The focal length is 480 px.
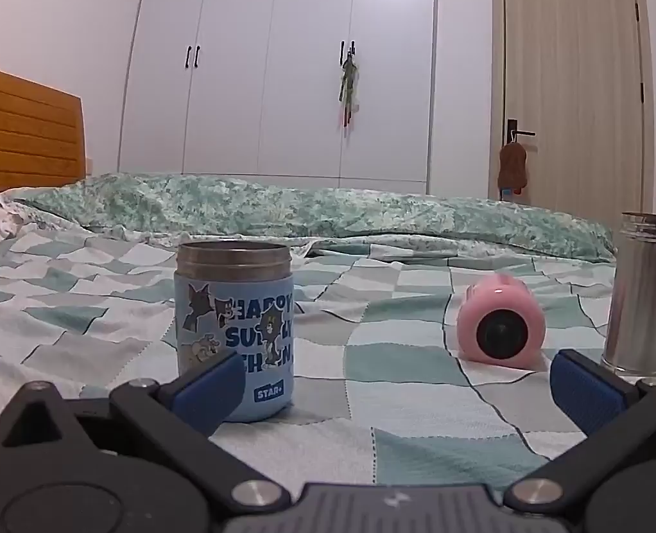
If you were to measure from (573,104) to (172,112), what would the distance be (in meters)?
2.083

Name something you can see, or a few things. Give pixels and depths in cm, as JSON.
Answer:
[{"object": "blue printed cup", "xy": [236, 331], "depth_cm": 28.3}, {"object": "pink cup", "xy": [501, 327], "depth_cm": 38.8}, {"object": "tall steel cup", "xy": [646, 293], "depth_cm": 31.7}]

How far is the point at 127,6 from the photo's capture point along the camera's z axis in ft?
7.364

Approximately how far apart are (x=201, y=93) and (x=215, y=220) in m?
1.390

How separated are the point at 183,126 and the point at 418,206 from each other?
167.7cm

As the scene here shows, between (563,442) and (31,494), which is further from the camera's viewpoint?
(563,442)

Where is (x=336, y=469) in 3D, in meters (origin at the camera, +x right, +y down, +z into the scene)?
(0.002, 0.106, 0.236)

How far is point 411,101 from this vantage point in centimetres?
219.7

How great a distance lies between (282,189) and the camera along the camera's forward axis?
1.334 metres

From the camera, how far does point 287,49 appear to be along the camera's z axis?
2251mm

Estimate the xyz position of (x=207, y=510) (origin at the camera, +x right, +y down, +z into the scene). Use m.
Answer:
(-0.018, 0.033, 0.059)

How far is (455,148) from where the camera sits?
7.207ft

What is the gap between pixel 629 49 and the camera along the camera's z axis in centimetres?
197.6

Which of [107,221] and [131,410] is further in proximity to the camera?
[107,221]

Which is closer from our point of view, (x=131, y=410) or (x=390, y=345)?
(x=131, y=410)

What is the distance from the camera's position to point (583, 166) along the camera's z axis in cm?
210.4

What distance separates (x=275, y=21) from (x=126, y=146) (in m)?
1.052

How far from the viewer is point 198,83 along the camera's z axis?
2345 mm
